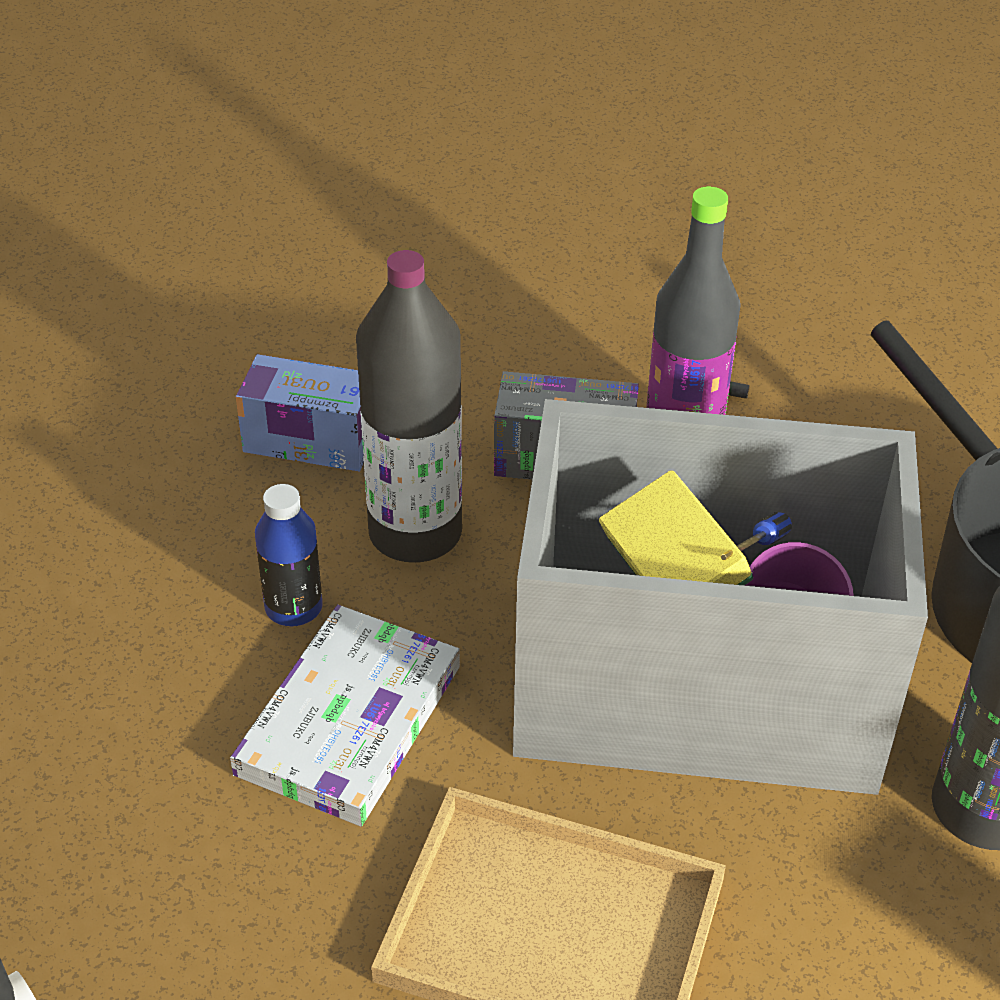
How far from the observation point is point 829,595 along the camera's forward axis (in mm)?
1271

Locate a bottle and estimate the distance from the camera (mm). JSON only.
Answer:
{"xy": [411, 416], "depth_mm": 1461}

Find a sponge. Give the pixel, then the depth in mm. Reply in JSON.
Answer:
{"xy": [673, 536], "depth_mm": 1355}

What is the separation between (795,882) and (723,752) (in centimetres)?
11.7

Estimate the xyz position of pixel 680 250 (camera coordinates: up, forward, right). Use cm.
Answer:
(27.8, 192.7, 20.1)

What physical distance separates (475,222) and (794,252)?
359 mm

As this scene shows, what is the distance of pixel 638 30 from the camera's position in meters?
2.261

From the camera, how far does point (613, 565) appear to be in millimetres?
1531

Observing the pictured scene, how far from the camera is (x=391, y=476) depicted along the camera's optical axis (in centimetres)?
151.6

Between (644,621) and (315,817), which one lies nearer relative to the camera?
(644,621)

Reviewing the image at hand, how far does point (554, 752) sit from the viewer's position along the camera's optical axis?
142.5 centimetres

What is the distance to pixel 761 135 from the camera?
209.1cm

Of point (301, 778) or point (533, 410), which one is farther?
point (533, 410)

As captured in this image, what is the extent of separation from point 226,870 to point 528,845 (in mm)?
238

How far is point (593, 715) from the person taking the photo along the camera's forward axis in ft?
4.542

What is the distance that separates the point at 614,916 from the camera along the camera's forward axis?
52.24 inches

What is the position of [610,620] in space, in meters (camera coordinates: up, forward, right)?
(-0.091, 1.301, 0.083)

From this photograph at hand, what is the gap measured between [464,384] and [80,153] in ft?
2.021

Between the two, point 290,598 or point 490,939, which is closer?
point 490,939
